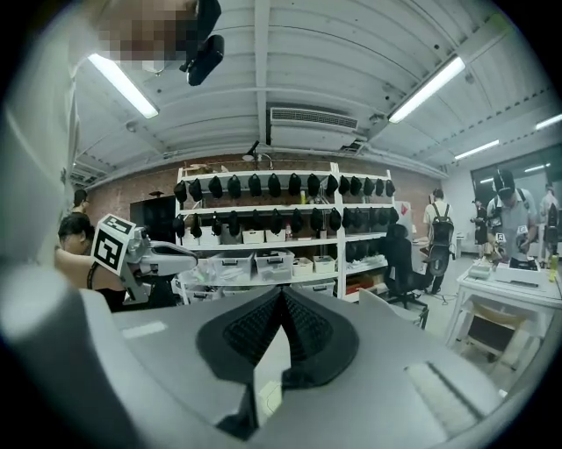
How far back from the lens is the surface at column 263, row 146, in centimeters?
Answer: 200.8cm.
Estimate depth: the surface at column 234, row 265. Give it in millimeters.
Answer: 1308mm.
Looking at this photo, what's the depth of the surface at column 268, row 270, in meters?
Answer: 1.384m.
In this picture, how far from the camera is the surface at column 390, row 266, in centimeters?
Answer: 133.6cm.
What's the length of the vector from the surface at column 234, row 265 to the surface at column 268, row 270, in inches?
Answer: 14.2in.
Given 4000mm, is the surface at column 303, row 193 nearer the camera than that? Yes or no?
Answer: Yes.
